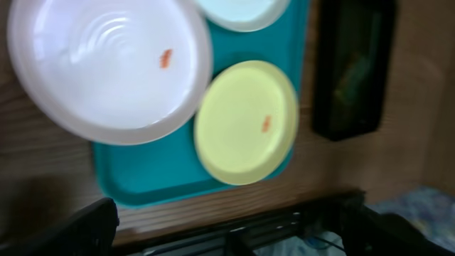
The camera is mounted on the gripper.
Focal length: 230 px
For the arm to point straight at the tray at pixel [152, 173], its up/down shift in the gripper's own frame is 111 millimeters down.
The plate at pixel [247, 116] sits 269 millimeters from the gripper's fingertips.
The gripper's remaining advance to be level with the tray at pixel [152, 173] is 171 millimeters.
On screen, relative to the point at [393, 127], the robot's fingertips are lower.
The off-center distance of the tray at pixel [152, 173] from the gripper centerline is 98 millimeters left.
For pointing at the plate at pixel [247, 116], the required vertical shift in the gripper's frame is down.
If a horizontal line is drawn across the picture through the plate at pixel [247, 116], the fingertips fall below it.
